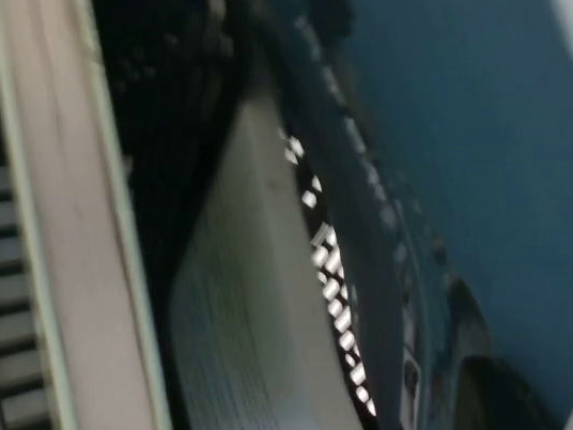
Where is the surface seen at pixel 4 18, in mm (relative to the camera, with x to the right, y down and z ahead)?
(-74, -52, 174)

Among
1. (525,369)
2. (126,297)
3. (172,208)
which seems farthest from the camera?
(172,208)

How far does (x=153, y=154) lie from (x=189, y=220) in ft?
0.12

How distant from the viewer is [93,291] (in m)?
0.16

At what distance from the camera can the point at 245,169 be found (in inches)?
8.81

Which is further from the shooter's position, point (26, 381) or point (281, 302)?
point (26, 381)

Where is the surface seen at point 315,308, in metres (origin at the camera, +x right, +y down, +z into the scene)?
(0.010, 0.030, 0.208)

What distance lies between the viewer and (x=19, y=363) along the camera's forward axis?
0.32 meters

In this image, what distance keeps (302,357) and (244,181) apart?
64 millimetres

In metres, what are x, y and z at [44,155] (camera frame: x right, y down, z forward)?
(-0.061, -0.015, 0.165)

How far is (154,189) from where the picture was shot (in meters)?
0.30

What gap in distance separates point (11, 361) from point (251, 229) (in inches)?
6.49

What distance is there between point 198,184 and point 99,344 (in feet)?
0.38

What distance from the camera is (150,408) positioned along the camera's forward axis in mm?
154

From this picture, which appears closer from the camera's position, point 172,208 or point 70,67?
point 70,67

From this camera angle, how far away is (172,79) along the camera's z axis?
0.847 ft

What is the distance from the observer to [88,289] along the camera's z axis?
6.22 inches

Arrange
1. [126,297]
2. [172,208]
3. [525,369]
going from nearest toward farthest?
[525,369] < [126,297] < [172,208]

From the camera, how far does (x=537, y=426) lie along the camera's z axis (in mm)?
84

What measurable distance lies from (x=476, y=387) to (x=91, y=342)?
94mm

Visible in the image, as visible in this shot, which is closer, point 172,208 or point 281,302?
point 281,302

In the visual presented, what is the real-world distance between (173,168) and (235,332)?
0.08 m

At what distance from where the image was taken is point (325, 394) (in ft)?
0.66
